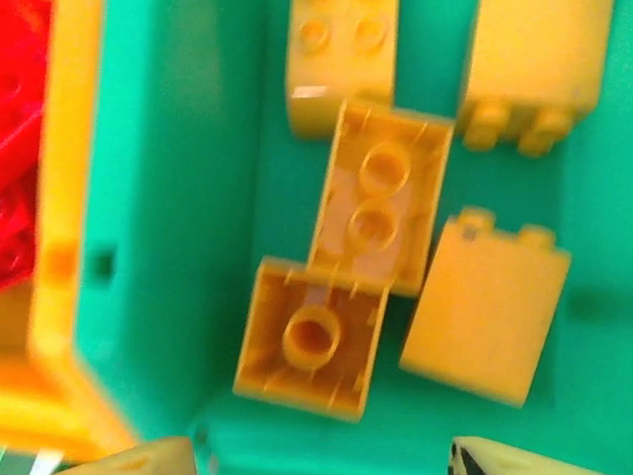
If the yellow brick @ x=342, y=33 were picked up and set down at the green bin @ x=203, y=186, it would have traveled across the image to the left.
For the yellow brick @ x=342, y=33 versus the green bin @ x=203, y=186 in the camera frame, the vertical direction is up.
